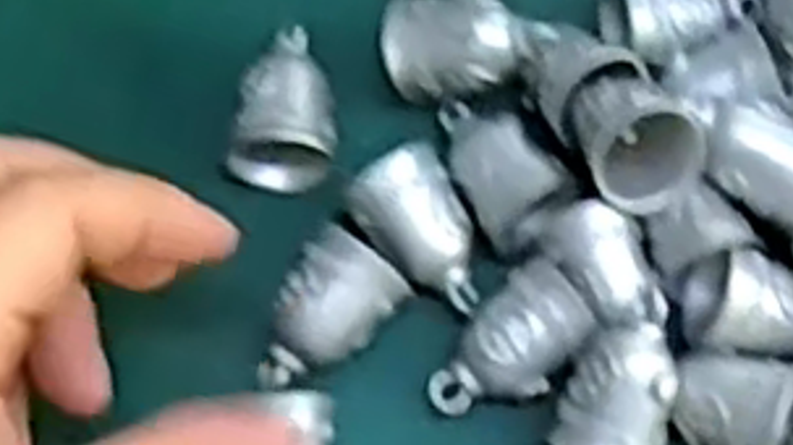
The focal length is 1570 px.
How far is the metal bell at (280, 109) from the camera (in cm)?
36.4
